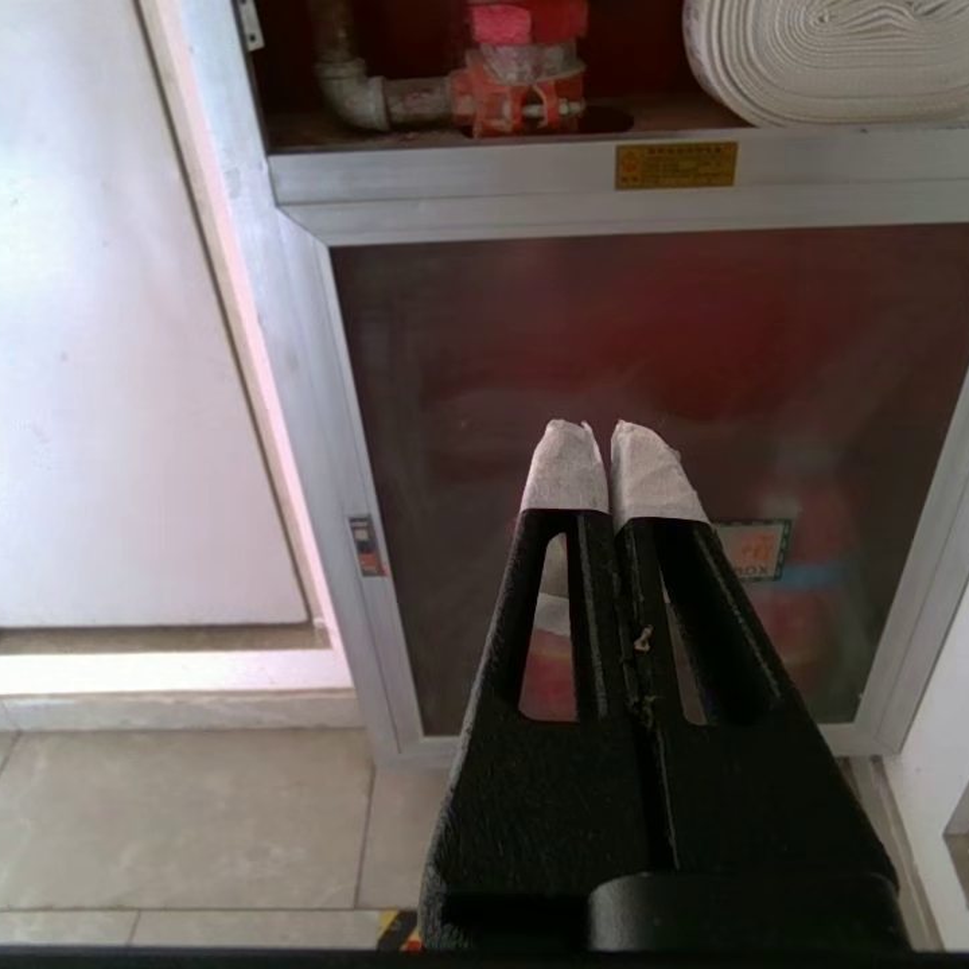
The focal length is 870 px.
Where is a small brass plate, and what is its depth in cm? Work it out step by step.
Location: (674, 166)
Edge pixels: (615, 167), (735, 164)
Apparent span = √((735 − 615)² + (167 − 164)²) = 120 px
Actual span ≈ 9.3 cm
Depth = focal length × actual span / apparent span = 870 × 9.3 / 120 = 67.4 cm
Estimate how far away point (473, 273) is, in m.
0.730
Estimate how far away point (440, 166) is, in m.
0.673
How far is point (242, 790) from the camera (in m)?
1.365
